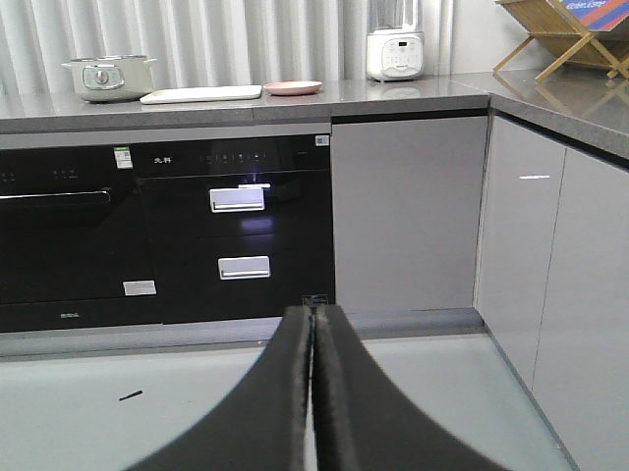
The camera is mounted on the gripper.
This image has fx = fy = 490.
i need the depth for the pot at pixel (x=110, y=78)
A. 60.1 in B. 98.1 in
A. 60.1 in
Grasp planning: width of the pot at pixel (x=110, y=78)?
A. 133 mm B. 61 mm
A. 133 mm
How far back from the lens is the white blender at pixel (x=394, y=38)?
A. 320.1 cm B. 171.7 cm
B. 171.7 cm
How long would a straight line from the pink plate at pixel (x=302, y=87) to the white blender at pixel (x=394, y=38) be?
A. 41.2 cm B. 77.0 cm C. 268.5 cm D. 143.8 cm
A. 41.2 cm
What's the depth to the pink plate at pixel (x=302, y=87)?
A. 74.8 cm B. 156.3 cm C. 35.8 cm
B. 156.3 cm
